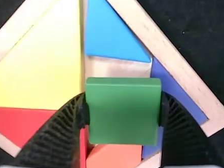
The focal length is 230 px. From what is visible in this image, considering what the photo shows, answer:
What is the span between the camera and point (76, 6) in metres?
0.109

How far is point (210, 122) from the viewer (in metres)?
0.131

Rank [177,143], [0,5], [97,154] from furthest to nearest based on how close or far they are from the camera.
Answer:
[97,154] → [0,5] → [177,143]

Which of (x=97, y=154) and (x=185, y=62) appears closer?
(x=185, y=62)

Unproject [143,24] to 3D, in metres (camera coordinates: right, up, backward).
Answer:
(0.015, 0.029, -0.110)

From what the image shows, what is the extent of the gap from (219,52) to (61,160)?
0.306 feet

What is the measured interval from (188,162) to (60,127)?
0.054 metres

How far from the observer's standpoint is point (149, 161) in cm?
14.8

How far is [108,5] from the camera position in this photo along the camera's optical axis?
10.8 cm

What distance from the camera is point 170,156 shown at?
8.6 centimetres

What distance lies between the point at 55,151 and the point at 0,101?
6.4 cm

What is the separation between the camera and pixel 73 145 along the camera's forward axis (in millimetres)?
93

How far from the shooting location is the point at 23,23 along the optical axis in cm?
11.5

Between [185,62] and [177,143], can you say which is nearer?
[177,143]

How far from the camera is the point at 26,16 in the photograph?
11.3 cm

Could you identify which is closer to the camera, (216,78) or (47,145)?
(47,145)

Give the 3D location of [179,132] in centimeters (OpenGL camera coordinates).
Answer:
(2.9, -2.1, -9.7)

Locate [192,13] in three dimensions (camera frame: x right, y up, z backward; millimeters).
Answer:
(40, 35, -111)

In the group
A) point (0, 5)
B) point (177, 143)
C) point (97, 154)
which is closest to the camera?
point (177, 143)

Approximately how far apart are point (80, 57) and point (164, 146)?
6.1 centimetres

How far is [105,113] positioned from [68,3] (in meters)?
0.057

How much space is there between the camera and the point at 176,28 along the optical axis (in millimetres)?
115
